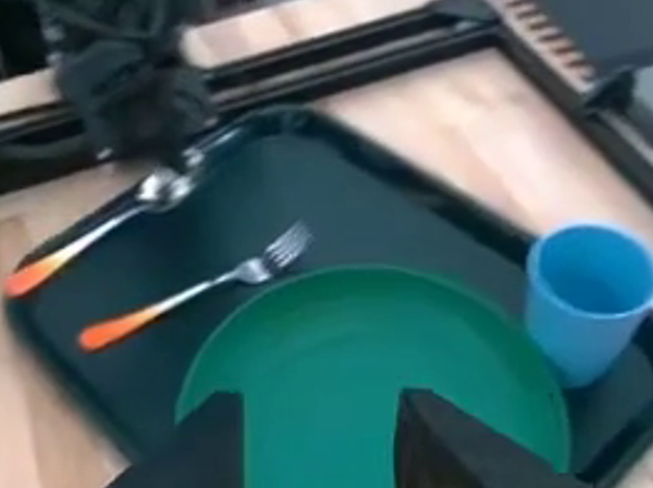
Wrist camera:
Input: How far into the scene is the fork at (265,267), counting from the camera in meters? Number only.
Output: 0.681
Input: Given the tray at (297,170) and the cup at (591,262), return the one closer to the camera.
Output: cup
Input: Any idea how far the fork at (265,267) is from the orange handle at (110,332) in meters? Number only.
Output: 0.139
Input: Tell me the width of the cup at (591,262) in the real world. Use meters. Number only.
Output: 0.077
